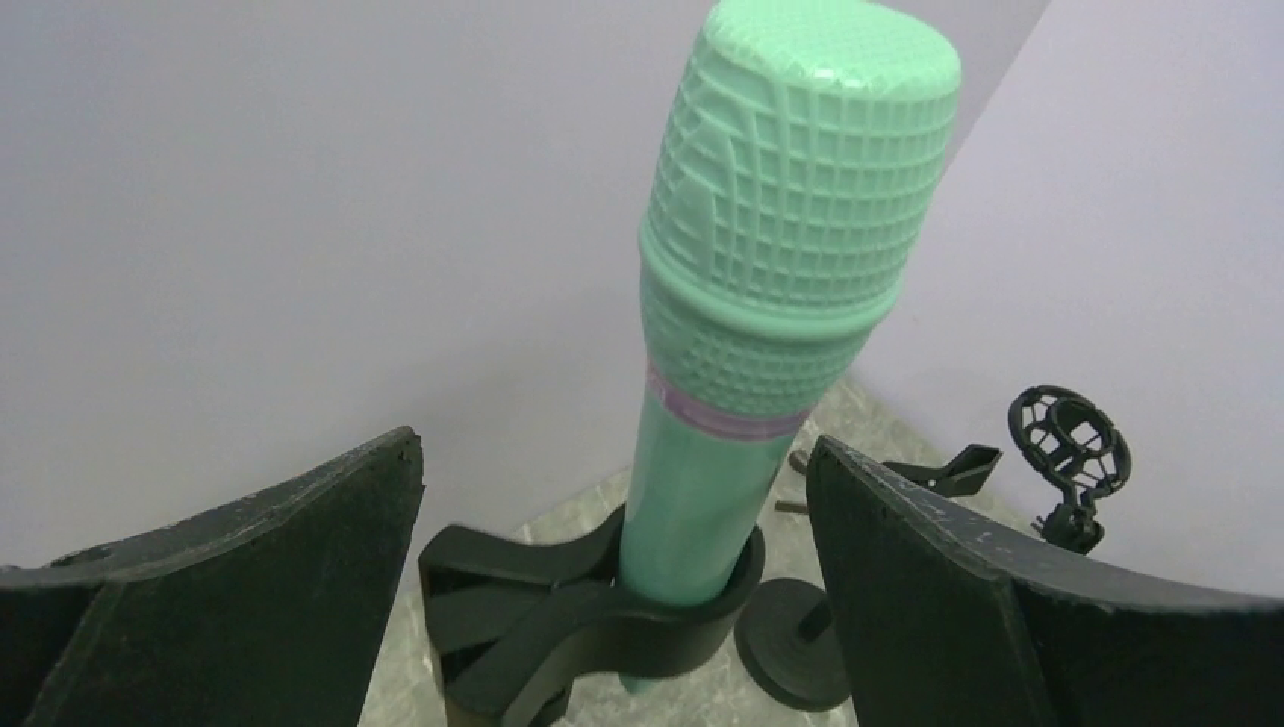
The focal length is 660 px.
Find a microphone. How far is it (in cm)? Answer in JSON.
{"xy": [809, 127], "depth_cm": 8.2}
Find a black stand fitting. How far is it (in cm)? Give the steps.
Pixel: (532, 620)
Opposite edges: (427, 633), (749, 599)
Size in pixels = √((749 − 427)² + (633 − 599)²) = 324 px
Actual size ≈ 8.8 cm
Depth = focal length × actual size / size in pixels = 660 × 8.8 / 324 = 17.9 cm
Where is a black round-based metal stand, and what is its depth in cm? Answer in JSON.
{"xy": [786, 642], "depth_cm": 52.5}
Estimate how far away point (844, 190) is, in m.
0.086
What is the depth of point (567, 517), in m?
0.577
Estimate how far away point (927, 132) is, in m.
0.085
